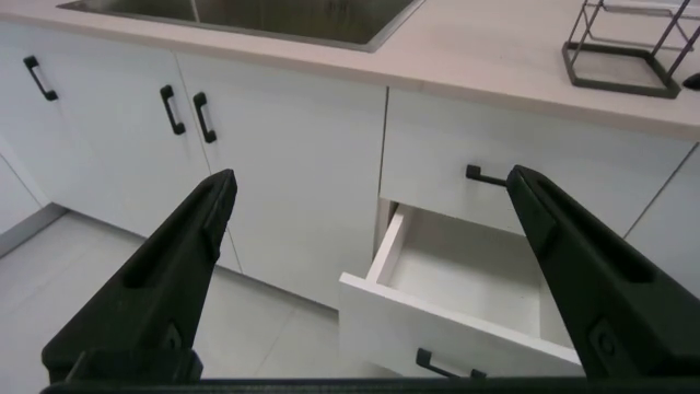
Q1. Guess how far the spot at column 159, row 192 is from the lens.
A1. 0.891 metres.

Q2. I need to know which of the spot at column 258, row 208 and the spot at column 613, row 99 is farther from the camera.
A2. The spot at column 258, row 208.

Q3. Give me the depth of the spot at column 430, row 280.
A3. 0.722 metres.

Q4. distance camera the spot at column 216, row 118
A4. 0.670 metres.

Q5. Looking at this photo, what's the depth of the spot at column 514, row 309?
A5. 0.683 metres.

